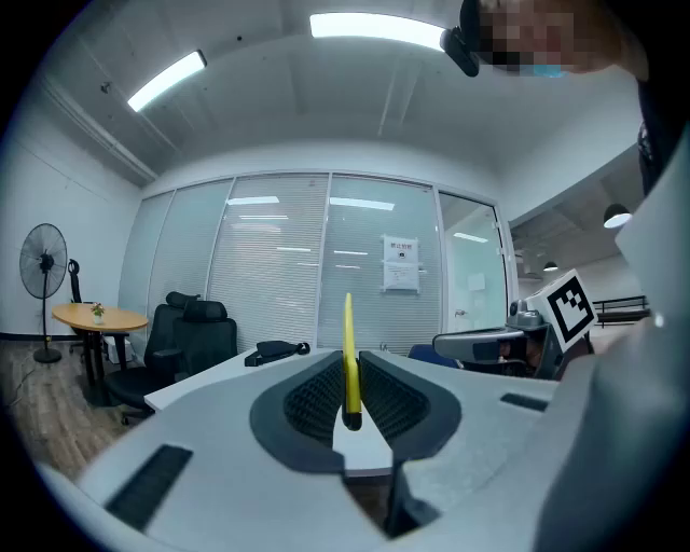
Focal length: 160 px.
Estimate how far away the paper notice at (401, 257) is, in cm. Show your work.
Real size ≈ 45.4 cm
Endpoints: (401, 237), (401, 290)
Apparent size = 290 - 237 = 53 px
Depth = focal length · real size / apparent size = 160 · 45.4 / 53 = 137.1 cm
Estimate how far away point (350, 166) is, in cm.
146.2
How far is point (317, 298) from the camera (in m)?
1.237
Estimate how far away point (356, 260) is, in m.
1.314
